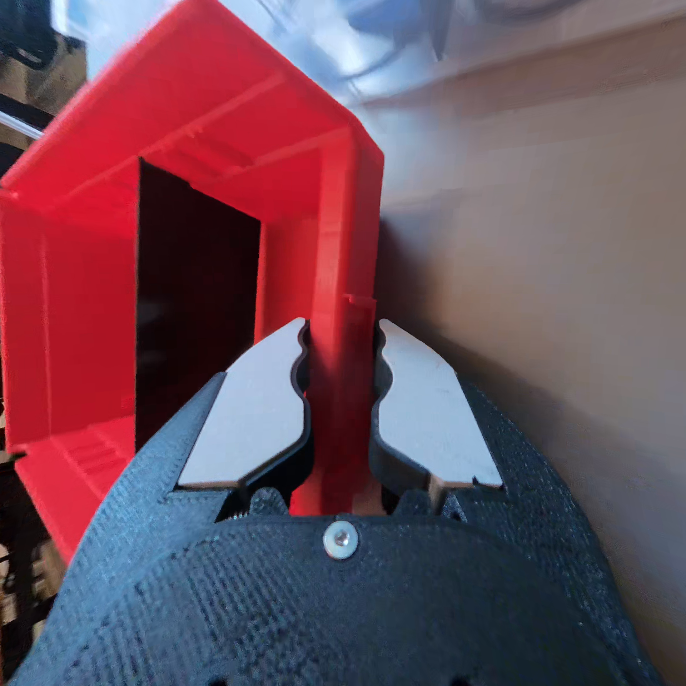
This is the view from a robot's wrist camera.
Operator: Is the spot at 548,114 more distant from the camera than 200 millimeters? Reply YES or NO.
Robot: NO
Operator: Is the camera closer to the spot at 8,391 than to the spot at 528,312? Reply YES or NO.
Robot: NO
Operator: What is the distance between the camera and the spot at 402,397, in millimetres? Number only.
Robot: 85
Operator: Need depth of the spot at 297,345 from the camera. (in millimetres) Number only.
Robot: 106
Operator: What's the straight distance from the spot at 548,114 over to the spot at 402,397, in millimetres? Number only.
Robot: 132
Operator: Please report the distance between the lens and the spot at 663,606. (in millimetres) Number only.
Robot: 106
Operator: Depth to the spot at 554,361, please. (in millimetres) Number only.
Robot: 121
